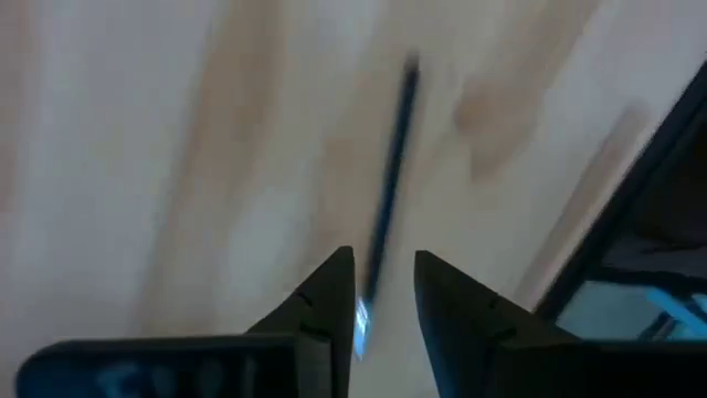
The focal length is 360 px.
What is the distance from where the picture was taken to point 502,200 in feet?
0.550

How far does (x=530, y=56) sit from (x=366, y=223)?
0.096 meters

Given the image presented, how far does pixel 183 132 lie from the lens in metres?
0.126

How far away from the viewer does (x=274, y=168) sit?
13.8 centimetres

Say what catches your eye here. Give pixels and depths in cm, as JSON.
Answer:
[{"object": "thin dark stick", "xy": [389, 176], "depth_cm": 15.1}]

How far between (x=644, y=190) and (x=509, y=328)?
17.6cm

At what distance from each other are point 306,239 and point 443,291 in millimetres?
84

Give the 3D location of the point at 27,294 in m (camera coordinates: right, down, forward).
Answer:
(-0.128, 0.036, 0.137)

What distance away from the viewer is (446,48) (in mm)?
135

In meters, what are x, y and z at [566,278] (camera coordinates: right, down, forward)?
(0.116, 0.042, 0.197)

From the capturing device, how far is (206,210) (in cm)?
13.8

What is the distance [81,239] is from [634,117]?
0.243 meters

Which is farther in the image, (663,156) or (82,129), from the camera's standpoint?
(663,156)

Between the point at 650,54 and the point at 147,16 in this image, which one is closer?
the point at 147,16

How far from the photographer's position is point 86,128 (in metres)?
0.120

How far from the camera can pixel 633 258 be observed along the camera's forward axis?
0.203 metres

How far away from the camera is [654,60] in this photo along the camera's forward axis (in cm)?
15.6

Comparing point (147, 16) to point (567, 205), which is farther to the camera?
point (567, 205)
